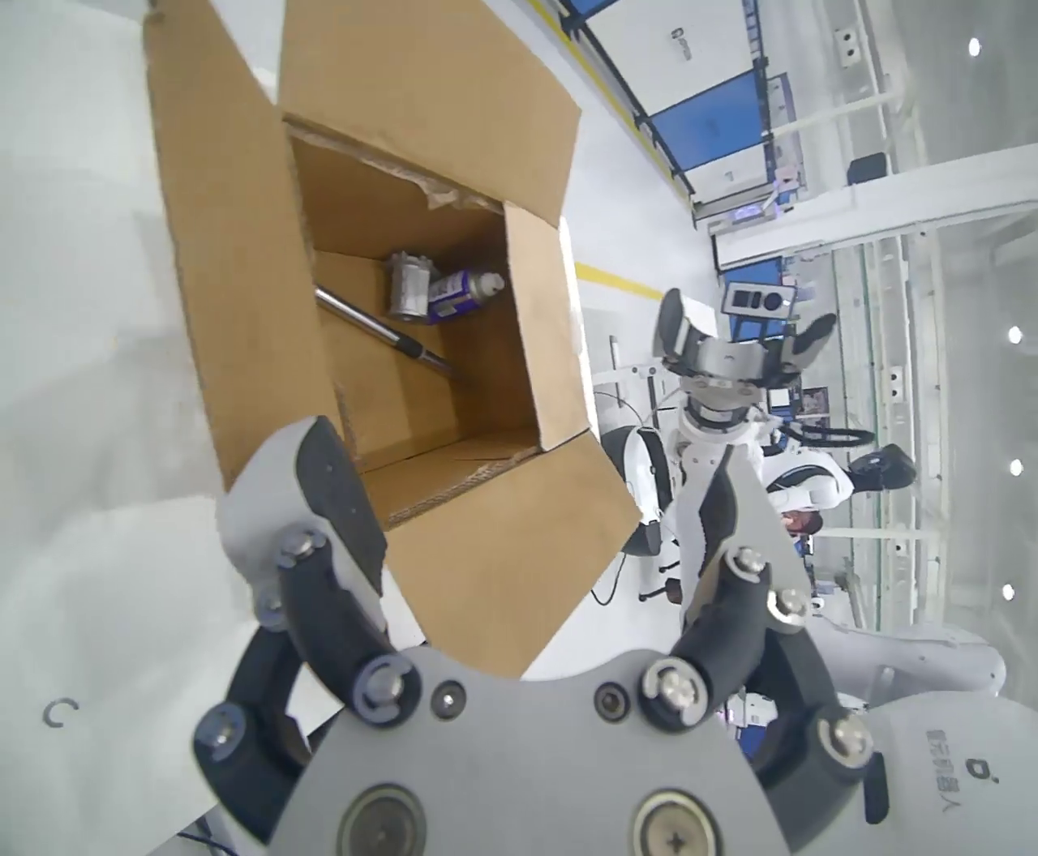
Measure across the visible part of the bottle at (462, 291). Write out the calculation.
Actual size ≈ 4.2 cm
Edge pixels: (455, 272), (470, 310)
Size in the image = sqrt((470 - 455)^2 + (310 - 272)^2) = 41 px
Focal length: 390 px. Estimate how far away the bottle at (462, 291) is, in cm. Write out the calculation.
Depth = focal length * actual size / size in the image = 390 * 4.2 / 41 = 40.0 cm
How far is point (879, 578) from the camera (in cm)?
525.6
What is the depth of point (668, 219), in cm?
401.7
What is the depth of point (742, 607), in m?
0.07
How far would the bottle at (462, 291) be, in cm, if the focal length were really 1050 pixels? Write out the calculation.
Depth = focal length * actual size / size in the image = 1050 * 4.2 / 41 = 107.6 cm
